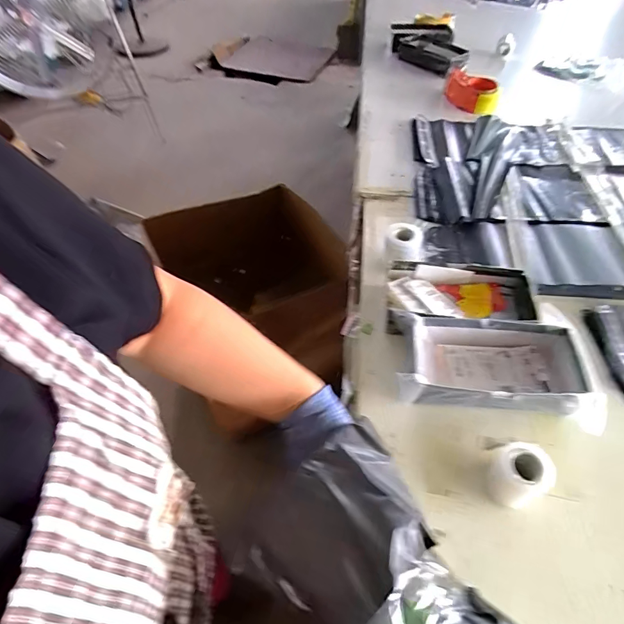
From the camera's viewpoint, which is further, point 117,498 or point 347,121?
point 347,121

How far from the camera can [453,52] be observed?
3.533 ft

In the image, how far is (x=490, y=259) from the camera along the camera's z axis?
654 mm

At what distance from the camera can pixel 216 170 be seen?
2326 mm

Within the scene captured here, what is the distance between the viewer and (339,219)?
2.338 meters

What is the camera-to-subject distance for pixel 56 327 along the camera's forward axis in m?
0.220

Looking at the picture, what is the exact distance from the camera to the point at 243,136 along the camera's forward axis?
7.666ft

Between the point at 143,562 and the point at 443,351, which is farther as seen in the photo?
the point at 443,351

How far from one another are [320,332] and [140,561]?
33.29 inches

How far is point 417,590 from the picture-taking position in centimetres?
30.4

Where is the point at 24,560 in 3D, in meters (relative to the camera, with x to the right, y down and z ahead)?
(-0.122, 0.106, 0.180)

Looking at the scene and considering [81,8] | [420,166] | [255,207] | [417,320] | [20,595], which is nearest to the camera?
[20,595]

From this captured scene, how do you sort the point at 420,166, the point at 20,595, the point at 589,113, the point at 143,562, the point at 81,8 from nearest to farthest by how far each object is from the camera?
the point at 20,595
the point at 143,562
the point at 420,166
the point at 589,113
the point at 81,8

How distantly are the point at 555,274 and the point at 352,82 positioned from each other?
236.1 centimetres

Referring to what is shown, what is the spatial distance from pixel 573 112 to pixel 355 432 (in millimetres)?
1203

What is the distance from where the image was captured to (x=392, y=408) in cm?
53.3

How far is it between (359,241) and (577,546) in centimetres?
54.5

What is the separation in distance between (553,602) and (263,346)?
0.398 metres

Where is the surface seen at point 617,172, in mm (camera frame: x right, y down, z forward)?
(582, -266, 747)

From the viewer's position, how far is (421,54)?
1161 millimetres

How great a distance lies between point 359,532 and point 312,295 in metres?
0.779

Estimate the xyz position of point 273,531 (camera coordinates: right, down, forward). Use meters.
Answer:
(-0.031, 0.187, 0.349)

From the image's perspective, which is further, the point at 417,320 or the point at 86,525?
the point at 417,320
